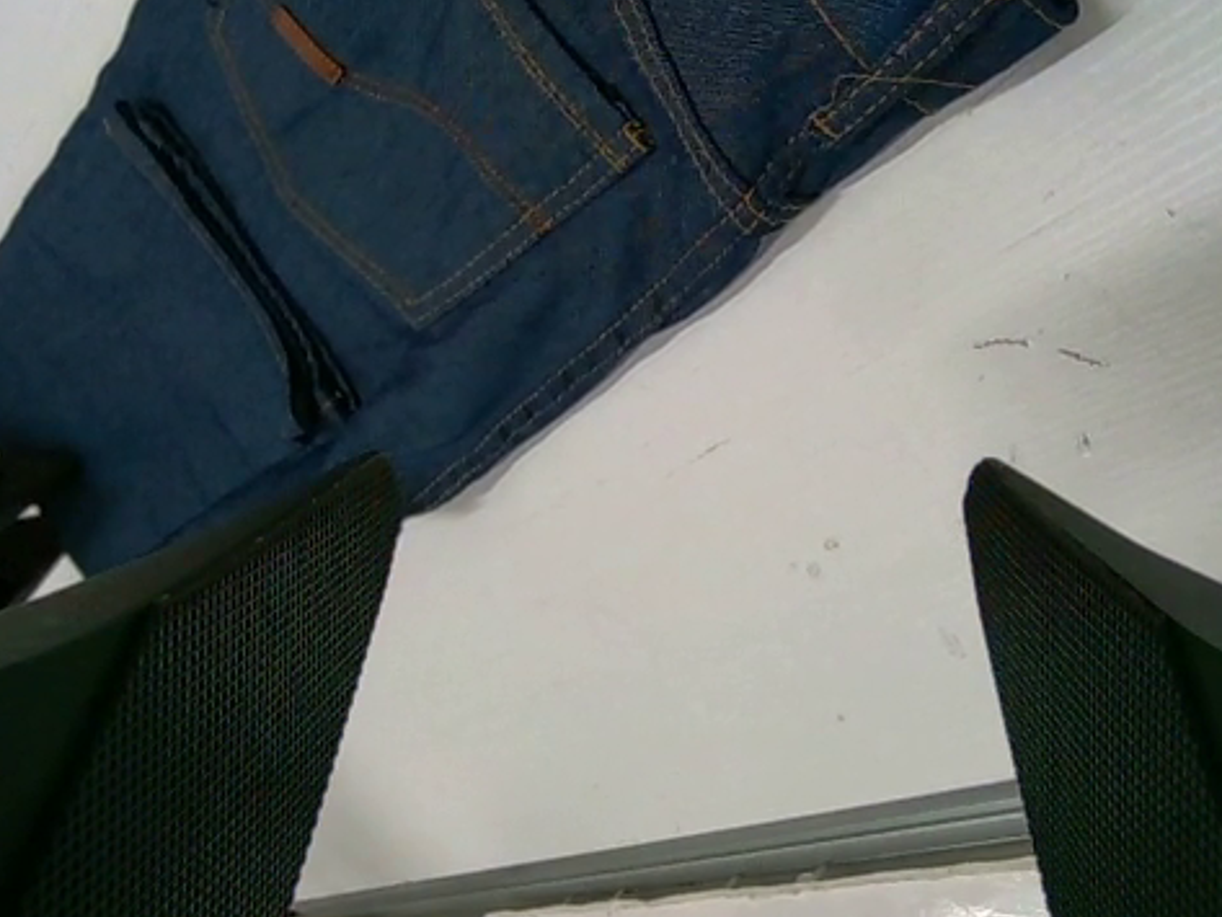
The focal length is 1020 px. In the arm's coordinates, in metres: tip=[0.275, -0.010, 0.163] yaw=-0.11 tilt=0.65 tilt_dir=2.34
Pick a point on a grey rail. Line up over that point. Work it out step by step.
Grey rail: pixel (673, 858)
Where the gripper would land: (992, 183)
Offset right in the picture ≈ -0.111 m
Offset up in the picture ≈ -0.368 m
Picture right, in the arm's axes = (cos(yaw), sin(yaw)) = (cos(-0.11), sin(-0.11)) = (0.994, -0.110)
Picture up, in the arm's axes = (-sin(yaw), cos(yaw)) = (0.110, 0.994)
Move = offset right × picture right + offset up × picture up = -0.111 × (0.994, -0.110) + (-0.368) × (0.110, 0.994) = (-0.151, -0.354) m
New position = tip + move = (0.275, -0.010) + (-0.151, -0.354) = (0.124, -0.364) m
Distance to move = √((-0.151)² + (-0.354)²) = 0.385 m
Lined up already (within 0.02 m)? 0.385 ≥ 0.02, so no
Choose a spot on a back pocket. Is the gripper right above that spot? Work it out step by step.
Back pocket: pixel (492, 60)
Where the gripper would land: (992, 183)
Offset right in the picture ≈ -0.150 m
Offset up in the picture ≈ 0.019 m
Picture right, in the arm's axes = (cos(yaw), sin(yaw)) = (cos(-0.11), sin(-0.11)) = (0.994, -0.110)
Picture up, in the arm's axes = (-sin(yaw), cos(yaw)) = (0.110, 0.994)
Move = offset right × picture right + offset up × picture up = -0.150 × (0.994, -0.110) + 0.019 × (0.110, 0.994) = (-0.147, 0.035) m
New position = tip + move = (0.275, -0.010) + (-0.147, 0.035) = (0.128, 0.025) m
Distance to move = √((-0.147)² + 0.035²) = 0.151 m
Lined up (within 0.02 m)? 0.151 ≥ 0.02, so no
